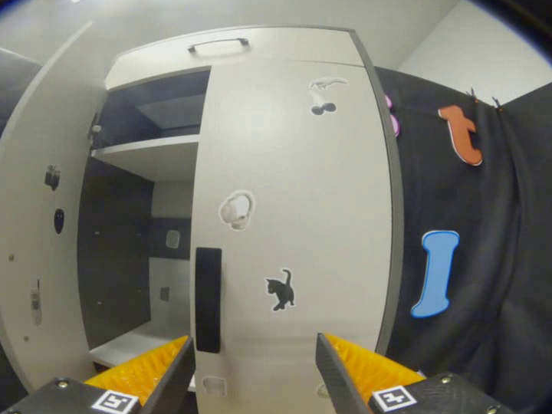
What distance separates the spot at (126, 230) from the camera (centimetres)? 50.4 cm
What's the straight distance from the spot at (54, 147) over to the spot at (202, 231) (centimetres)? 30.0 cm
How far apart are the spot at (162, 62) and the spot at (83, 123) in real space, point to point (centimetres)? 20.1 cm
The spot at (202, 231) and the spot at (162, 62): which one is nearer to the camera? the spot at (202, 231)
